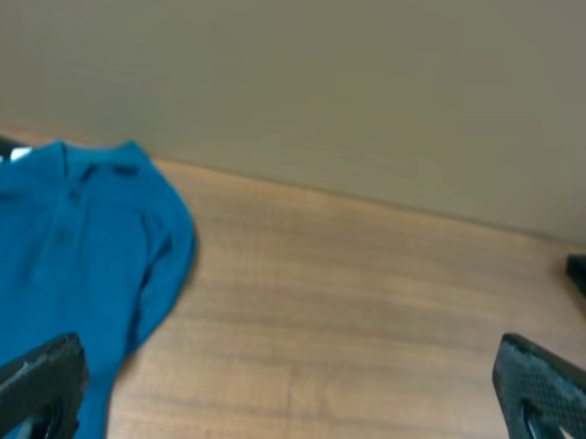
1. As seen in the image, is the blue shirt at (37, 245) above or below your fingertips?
above
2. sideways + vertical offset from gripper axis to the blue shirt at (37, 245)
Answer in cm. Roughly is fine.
left by 27 cm / down by 16 cm
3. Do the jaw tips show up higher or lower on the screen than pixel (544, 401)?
higher
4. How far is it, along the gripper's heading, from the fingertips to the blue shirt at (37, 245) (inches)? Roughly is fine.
12 in
